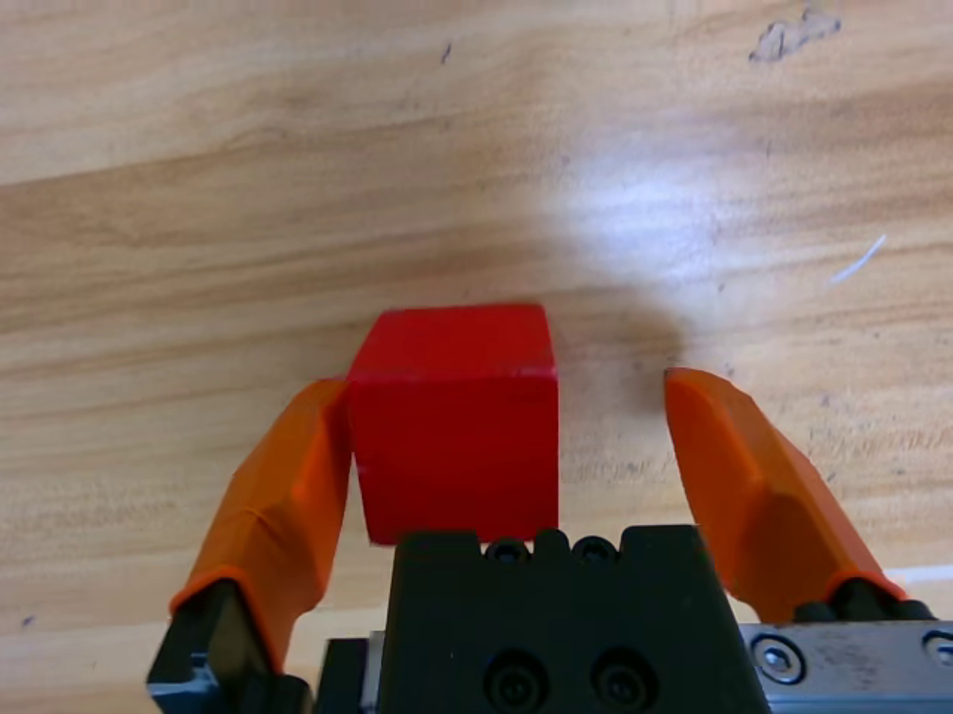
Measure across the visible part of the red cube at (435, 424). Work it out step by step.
True size ≈ 3.8 cm
Opposite edges: (352, 428), (557, 420)
Size in the image = sqrt((557 - 352)^2 + (428 - 420)^2) = 205 px
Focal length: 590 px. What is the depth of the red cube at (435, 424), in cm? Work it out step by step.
Distance = focal length * true size / size in the image = 590 * 3.8 / 205 = 10.9 cm
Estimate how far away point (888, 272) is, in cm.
13.7
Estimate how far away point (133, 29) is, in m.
0.124
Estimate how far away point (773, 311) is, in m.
0.142
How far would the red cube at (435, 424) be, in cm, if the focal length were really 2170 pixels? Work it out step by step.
Distance = focal length * true size / size in the image = 2170 * 3.8 / 205 = 40.2 cm
